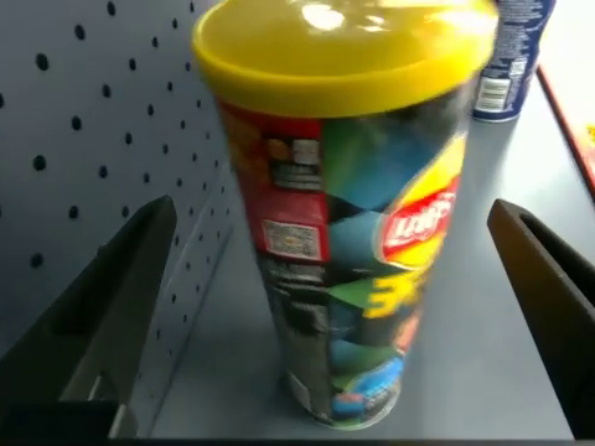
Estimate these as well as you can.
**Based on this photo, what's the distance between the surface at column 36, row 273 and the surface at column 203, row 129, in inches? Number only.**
6.1

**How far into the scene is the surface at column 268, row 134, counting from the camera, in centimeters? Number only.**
9.1

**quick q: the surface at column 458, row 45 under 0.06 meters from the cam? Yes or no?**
No.

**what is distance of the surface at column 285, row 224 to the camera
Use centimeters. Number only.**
11.1

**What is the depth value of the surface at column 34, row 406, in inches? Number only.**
2.5

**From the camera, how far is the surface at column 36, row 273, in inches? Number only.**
5.7

